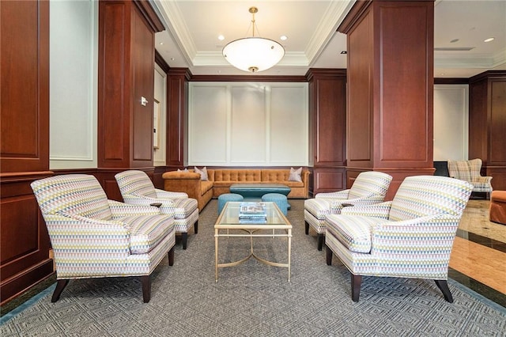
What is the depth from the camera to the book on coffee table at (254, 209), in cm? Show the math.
Edge pixels: (239, 209), (266, 209)
Actual span parallel to the image plane ~ 26.5 cm
Span in the image = 266 - 239 = 27 px
Focal length ~ 250 px
Depth = focal length * actual span / span in the image = 250 * 26.5 / 27 = 245.4 cm
